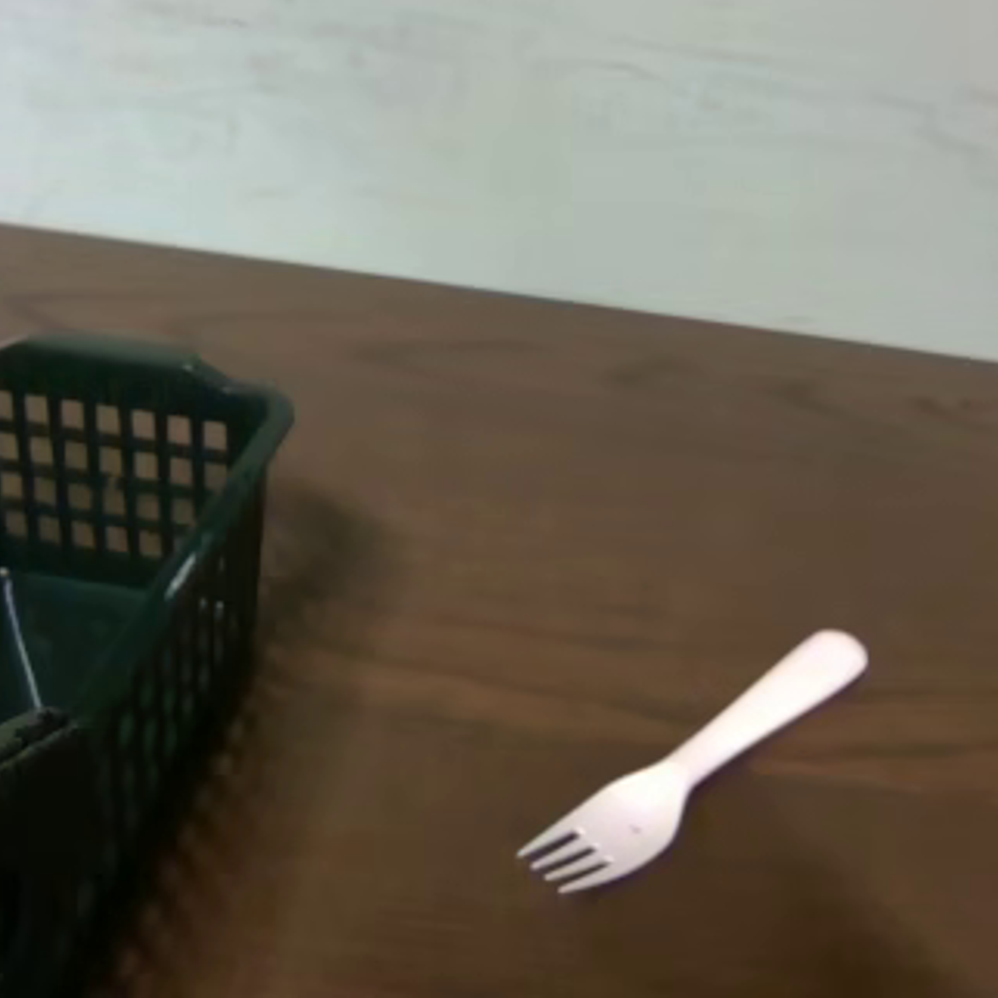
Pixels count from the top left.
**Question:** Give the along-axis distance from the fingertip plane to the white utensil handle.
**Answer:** 0.225 m along the approach axis.

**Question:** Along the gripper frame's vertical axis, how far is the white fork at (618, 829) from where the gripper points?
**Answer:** Shift 0.154 m down to line up.

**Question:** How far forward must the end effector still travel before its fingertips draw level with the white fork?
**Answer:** 0.146 m ahead.

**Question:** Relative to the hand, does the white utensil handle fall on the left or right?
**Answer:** Looks like right.

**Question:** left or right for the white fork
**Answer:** Looks like right.

